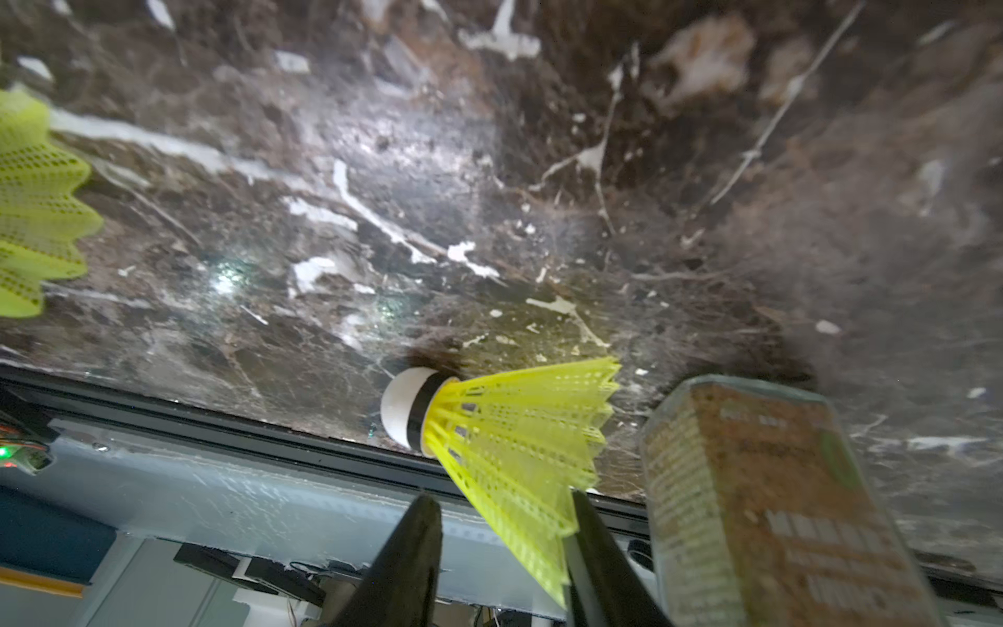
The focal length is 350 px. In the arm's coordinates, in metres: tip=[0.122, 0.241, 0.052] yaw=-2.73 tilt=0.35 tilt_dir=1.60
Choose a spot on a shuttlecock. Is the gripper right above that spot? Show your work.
Shuttlecock: pixel (492, 423)
Going straight down, the gripper lands at: (515, 406)
Offset right in the image ≈ -0.006 m
Offset up in the image ≈ -0.001 m
Image right, in the arm's axes = (cos(yaw), sin(yaw)) = (cos(-2.73), sin(-2.73)) = (-0.916, -0.400)
Image up, in the arm's axes = (-sin(yaw), cos(yaw)) = (0.400, -0.916)
Move = offset right × image right + offset up × image up = -0.006 × (-0.916, -0.400) + (-0.001) × (0.400, -0.916) = (0.005, 0.003) m
New position = tip + move = (0.122, 0.241) + (0.005, 0.003) = (0.127, 0.244) m
Length of the move = √(0.005² + 0.003²) = 0.006 m
Lined up (within 0.02 m)? 0.006 < 0.02, so yes
